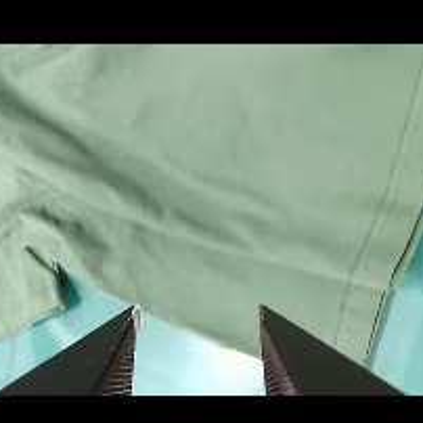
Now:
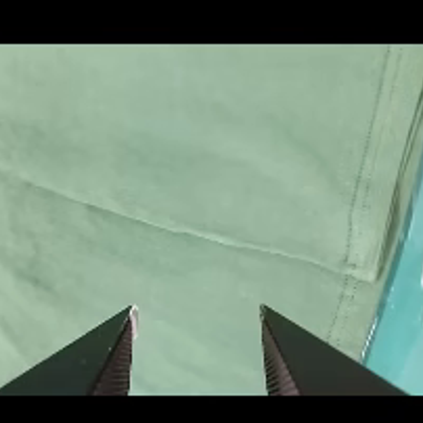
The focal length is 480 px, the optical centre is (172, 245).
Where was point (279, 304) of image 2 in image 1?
[364, 346]
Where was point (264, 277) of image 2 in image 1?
[350, 317]
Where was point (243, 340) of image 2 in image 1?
hidden
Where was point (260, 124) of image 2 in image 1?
[353, 159]
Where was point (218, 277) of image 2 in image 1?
[300, 312]
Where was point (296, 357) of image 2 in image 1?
on the gripper
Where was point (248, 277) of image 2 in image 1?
[331, 315]
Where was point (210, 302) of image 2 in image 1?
hidden
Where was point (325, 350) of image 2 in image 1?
on the gripper
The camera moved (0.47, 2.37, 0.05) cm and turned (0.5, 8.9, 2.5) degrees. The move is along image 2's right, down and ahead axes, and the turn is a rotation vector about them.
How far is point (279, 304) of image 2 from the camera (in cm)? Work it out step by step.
Match in image 1: (364, 346)
Lens distortion: small
Corrected for the turn = (364, 346) rotated by (-0.5, -8.9, -2.5) degrees = (286, 339)
Shift in y = 339 − 304 = 35 px
Pixels from centre = 339 − 245 = 94 px
Depth = (focal length × move down − pixels from centre × move ahead) / shift = (480 × 2.37 − 94 × 0.05) / 35 = (1137.6 − 4.7) / 35 = 1132.9 / 35 = 32.4 cm
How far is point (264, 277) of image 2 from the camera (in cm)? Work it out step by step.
Match in image 1: (350, 317)
Lens distortion: small
Corrected for the turn = (350, 317) rotated by (-0.5, -8.9, -2.5) degrees = (272, 312)
Shift in y = 312 − 277 = 35 px
Pixels from centre = 312 − 245 = 67 px
Depth = (focal length × move down − pixels from centre × move ahead) / shift = (480 × 2.37 − 67 × 0.05) / 35 = (1137.6 − 3.35) / 35 = 1134.25 / 35 = 32.4 cm
